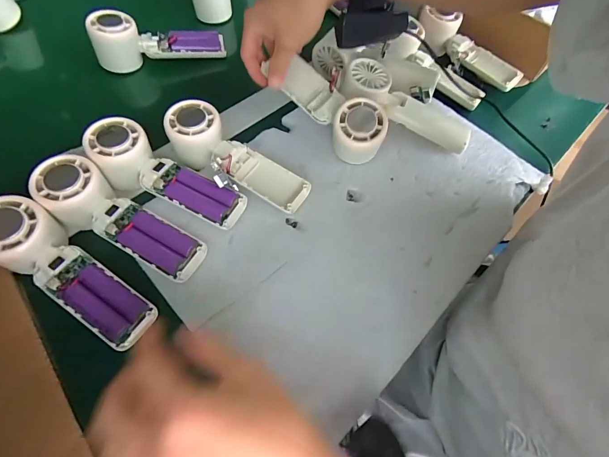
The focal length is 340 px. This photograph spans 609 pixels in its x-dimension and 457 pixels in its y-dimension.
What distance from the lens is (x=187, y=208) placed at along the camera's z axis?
34.1 centimetres

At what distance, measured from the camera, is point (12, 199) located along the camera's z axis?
0.299 meters

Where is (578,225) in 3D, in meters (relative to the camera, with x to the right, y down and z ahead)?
(0.206, -0.002, 0.252)

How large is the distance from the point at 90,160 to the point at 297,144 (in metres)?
0.210

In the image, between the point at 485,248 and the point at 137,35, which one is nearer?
the point at 485,248

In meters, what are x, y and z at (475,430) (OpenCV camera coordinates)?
(0.130, 0.153, 0.259)

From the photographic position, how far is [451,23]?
46.8 cm

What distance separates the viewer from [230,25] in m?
0.541

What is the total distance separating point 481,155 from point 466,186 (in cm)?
5.4

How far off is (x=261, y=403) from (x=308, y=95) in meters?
0.331

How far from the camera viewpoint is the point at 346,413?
27.2cm

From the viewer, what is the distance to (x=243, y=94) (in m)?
0.536

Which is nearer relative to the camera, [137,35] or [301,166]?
[301,166]

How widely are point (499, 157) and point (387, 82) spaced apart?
164 mm

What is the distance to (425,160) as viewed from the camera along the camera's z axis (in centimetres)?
40.1

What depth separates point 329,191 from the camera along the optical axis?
0.380 m

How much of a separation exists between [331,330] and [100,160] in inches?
10.52

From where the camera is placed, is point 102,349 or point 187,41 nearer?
point 102,349

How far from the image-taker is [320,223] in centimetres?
36.2

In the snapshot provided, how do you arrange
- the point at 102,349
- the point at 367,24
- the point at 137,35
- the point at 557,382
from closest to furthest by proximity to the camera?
the point at 557,382, the point at 102,349, the point at 367,24, the point at 137,35

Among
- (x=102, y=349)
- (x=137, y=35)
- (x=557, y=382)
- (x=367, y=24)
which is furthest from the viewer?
(x=137, y=35)

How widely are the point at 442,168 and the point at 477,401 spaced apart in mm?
244

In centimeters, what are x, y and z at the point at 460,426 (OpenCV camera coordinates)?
(13.0, 16.3, 28.3)
